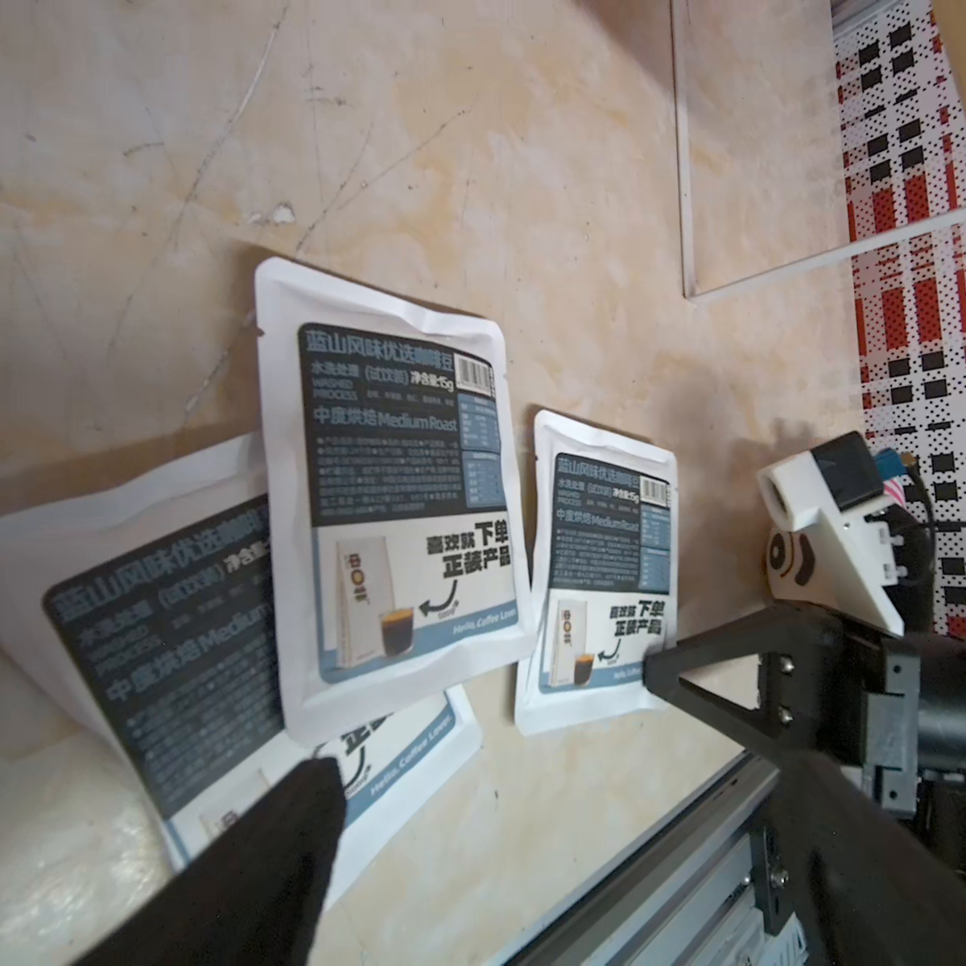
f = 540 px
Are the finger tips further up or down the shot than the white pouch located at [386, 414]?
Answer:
down
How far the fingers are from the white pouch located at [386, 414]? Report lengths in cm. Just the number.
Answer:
11.4
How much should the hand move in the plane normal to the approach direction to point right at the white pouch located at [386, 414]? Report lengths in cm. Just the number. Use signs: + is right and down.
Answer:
(-5.3, -2.8)
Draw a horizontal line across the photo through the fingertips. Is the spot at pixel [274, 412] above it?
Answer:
yes
